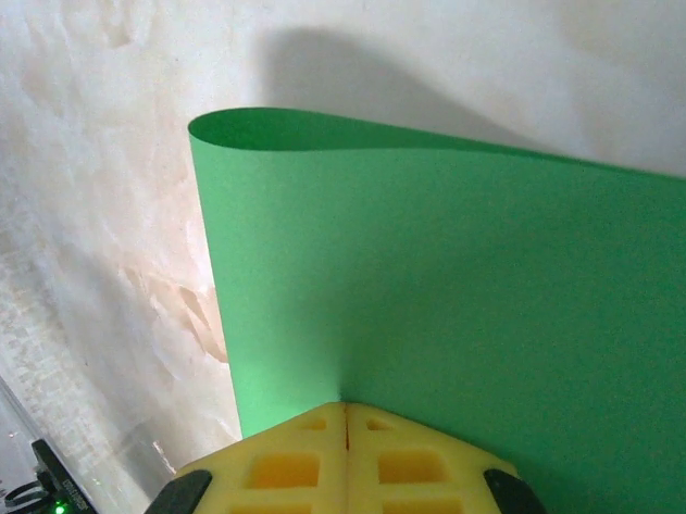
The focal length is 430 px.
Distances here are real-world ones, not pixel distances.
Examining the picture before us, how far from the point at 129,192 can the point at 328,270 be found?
79 millimetres

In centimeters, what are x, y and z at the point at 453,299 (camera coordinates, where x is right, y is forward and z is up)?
(1.8, 6.9, -0.7)

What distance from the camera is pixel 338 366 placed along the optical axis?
3.57 inches

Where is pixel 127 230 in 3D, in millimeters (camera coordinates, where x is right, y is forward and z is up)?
(-70, 138, 8)

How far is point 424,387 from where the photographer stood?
0.079 meters

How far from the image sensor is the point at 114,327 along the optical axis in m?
0.177

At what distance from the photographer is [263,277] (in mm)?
95

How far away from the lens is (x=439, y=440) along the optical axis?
72 millimetres

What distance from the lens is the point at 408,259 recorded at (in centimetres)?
7.2

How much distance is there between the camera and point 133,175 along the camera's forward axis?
0.123 meters

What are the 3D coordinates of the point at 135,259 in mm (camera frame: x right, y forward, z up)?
(-68, 140, -1)

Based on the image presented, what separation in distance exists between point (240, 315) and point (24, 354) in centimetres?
34.6

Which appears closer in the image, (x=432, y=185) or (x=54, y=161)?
(x=432, y=185)

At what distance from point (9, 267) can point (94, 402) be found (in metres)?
0.111

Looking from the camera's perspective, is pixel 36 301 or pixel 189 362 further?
pixel 36 301

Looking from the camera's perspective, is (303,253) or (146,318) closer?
(303,253)

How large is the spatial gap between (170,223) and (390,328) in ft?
0.236

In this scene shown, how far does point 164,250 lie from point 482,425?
97mm

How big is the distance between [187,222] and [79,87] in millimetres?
58

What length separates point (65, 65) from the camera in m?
0.128

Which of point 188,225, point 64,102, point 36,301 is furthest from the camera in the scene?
point 36,301

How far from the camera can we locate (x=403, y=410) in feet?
0.275

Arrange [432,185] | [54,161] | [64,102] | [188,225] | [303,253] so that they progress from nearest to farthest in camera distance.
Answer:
[432,185] < [303,253] < [188,225] < [64,102] < [54,161]
